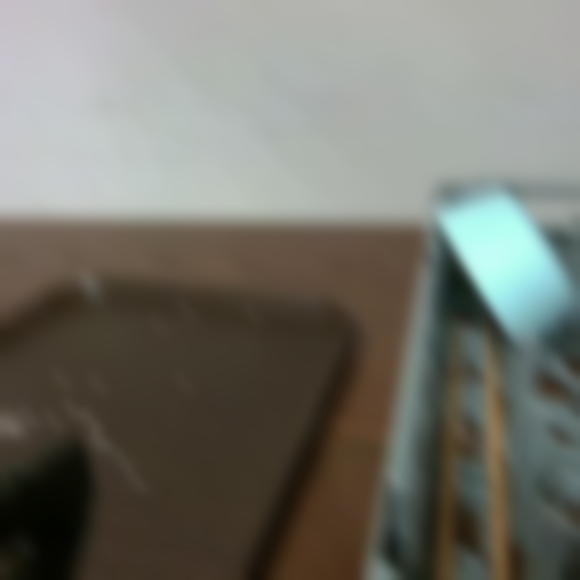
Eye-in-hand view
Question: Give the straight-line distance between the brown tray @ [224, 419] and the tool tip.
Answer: 27.5 centimetres

